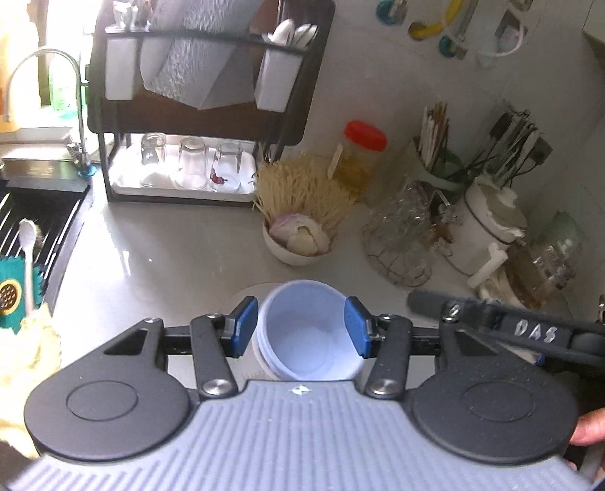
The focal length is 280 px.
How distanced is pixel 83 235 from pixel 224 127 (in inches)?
11.45

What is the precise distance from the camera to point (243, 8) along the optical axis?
0.809 feet

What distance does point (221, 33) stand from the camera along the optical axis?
266mm

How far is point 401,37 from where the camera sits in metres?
0.427

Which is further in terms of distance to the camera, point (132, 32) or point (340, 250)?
point (340, 250)

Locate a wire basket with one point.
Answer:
[401, 238]

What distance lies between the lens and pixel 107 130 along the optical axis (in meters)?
0.369

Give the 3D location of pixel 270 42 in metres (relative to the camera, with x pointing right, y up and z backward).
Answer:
(-0.041, 0.248, -0.296)

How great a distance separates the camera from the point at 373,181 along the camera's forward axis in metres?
0.605

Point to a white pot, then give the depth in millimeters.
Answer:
(488, 230), 520 millimeters

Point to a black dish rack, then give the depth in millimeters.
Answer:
(200, 113), 389 millimeters

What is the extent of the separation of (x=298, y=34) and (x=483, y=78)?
49.3cm

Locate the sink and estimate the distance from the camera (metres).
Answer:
(62, 216), 0.359 metres

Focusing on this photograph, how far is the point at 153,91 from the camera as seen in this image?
0.305 meters

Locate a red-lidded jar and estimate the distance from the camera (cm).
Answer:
[359, 155], 53.8 cm

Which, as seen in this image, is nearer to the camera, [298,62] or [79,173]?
[298,62]

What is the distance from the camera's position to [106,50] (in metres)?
0.222

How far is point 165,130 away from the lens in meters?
0.407

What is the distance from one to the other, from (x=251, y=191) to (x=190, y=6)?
0.337m

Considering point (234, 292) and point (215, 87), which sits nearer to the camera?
point (215, 87)

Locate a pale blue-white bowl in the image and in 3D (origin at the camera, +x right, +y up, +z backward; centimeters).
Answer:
[308, 331], at (0.7, -11.2, -33.0)

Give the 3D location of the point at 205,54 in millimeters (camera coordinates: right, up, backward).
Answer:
(-121, 228, -285)

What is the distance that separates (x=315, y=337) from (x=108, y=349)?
0.941ft
